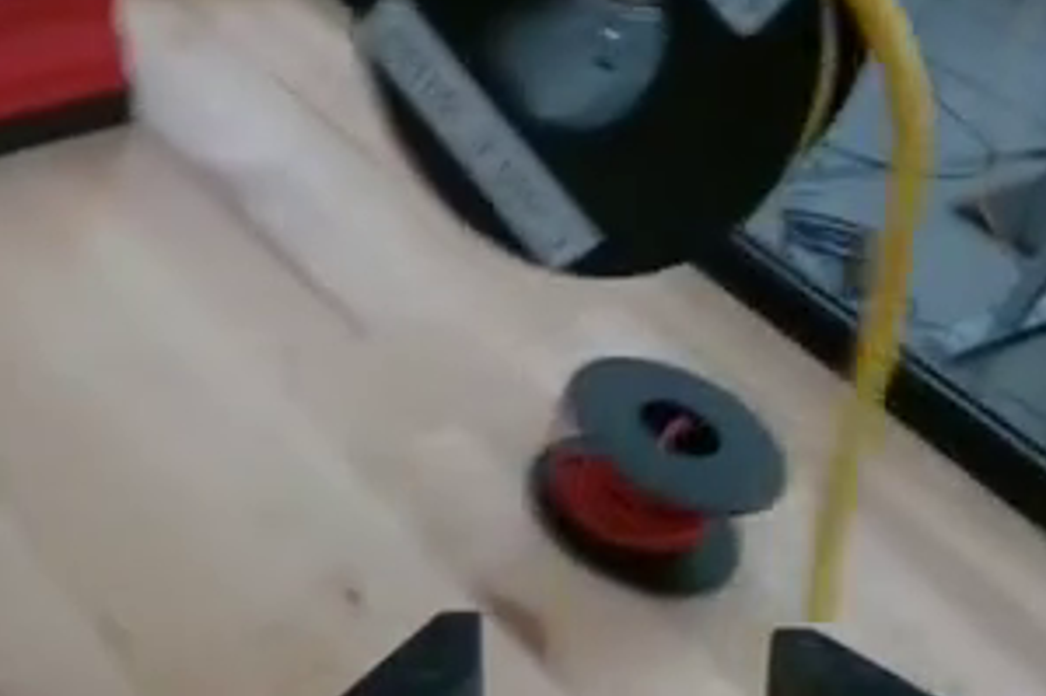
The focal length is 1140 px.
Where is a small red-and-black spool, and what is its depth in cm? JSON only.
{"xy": [655, 466], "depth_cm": 30.1}
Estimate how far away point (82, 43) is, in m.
0.387
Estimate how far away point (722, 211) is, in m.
0.150
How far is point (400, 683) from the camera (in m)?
0.088
